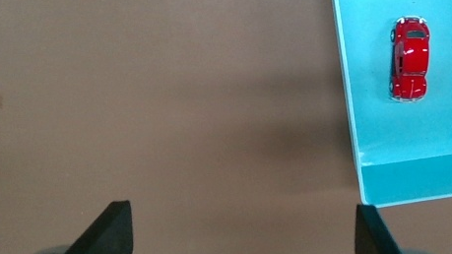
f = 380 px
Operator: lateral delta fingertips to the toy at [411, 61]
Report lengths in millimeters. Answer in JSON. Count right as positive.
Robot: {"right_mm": 193}
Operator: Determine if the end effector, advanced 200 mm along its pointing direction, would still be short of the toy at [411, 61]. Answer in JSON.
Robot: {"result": true}
